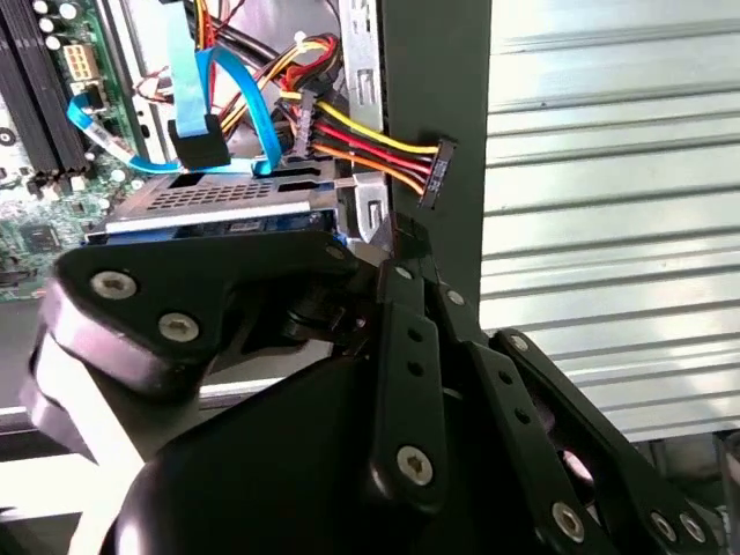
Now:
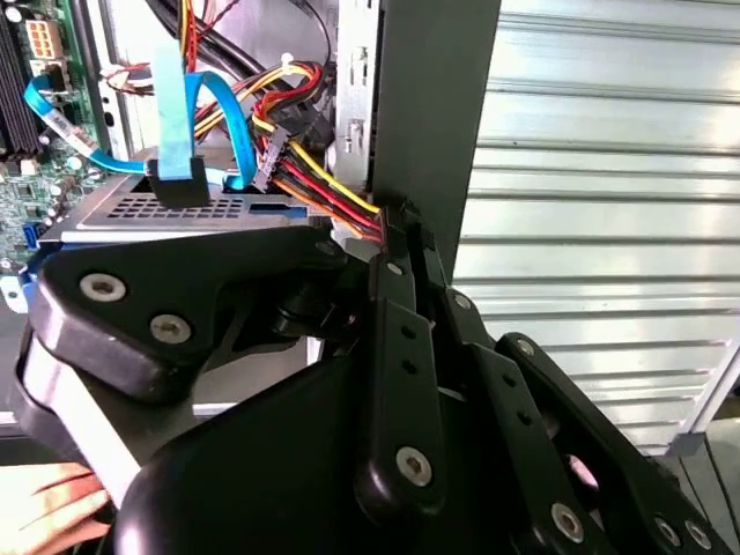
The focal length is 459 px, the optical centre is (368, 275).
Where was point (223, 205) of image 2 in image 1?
[253, 188]
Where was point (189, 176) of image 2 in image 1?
[205, 130]
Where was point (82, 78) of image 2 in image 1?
[118, 95]
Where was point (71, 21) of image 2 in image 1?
[103, 43]
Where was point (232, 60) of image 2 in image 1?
[250, 51]
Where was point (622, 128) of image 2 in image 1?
[659, 72]
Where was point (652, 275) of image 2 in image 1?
[714, 228]
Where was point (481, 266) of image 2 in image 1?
[524, 237]
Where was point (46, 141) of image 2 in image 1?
[92, 157]
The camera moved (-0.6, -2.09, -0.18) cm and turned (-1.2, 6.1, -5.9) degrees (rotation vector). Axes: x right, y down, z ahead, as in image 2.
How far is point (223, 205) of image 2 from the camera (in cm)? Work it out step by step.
Match in image 1: (253, 188)
Lens distortion: small
Without the rotation = (253, 188) rotated by (1.2, -6.1, 5.9) degrees = (209, 161)
Parallax in y = 161 - 205 = -44 px
Pixels from centre = 161 - 275 = -114 px
Depth = (focal length × move down - pixels from centre × move ahead) / parallax = (459 × (-2.09) - (-114) × (-0.18)) / (-44) = (-959.31 - 20.52) / (-44) = -979.83 / (-44) = 22.3 cm
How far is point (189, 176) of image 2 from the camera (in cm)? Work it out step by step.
Match in image 1: (205, 130)
Lens distortion: small
Without the rotation = (205, 130) rotated by (1.2, -6.1, 5.9) degrees = (164, 93)
Parallax in y = 93 - 176 = -83 px
Pixels from centre = 93 - 275 = -182 px
Depth = (focal length × move down - pixels from centre × move ahead) / parallax = (459 × (-2.09) - (-182) × (-0.18)) / (-83) = (-959.31 - 32.76) / (-83) = -992.07 / (-83) = 12.0 cm
